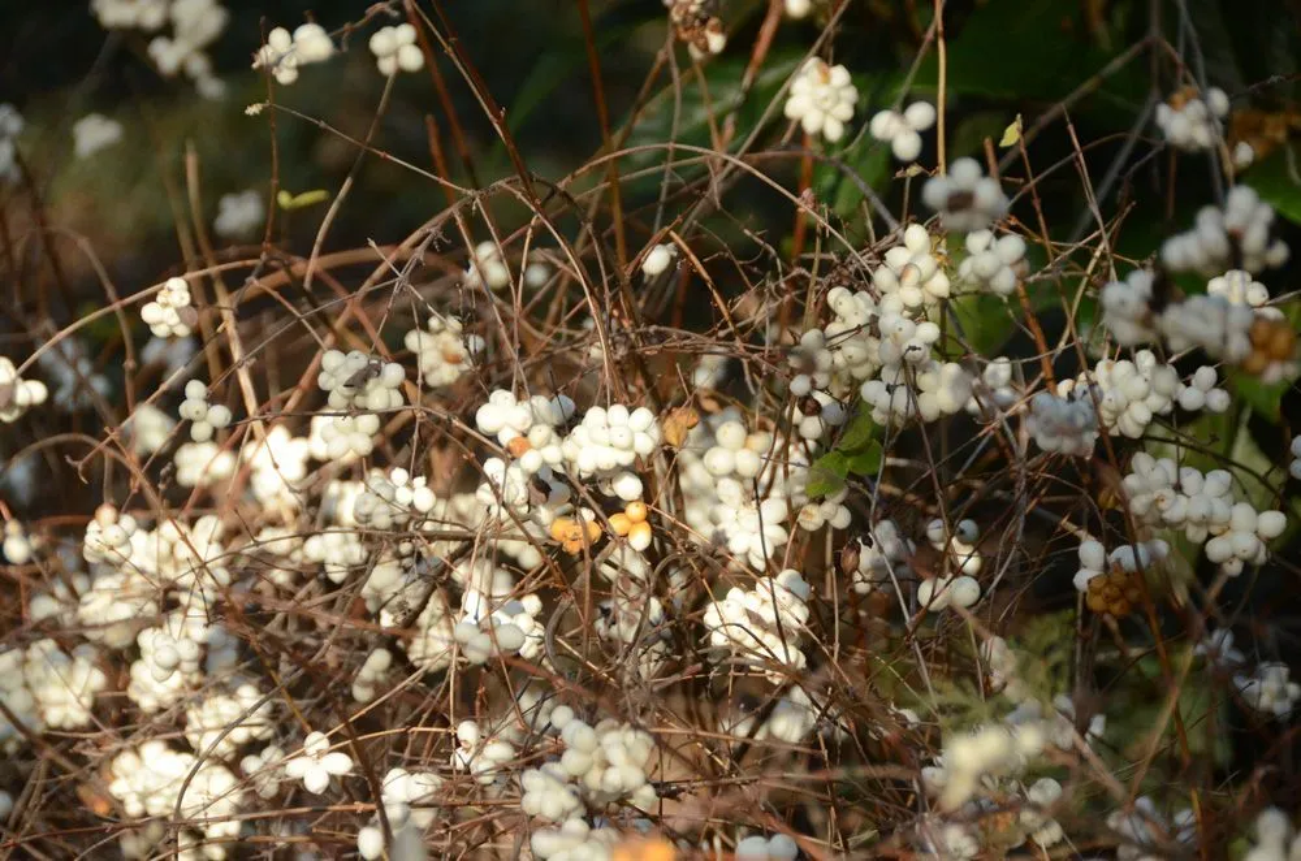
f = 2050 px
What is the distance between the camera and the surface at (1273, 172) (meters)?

0.871 meters.

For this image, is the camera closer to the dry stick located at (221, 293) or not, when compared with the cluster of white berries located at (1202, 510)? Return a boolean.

False

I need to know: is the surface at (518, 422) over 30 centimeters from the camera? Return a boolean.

True

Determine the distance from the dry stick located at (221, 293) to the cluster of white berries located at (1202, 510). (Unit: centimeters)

47.4 centimeters.

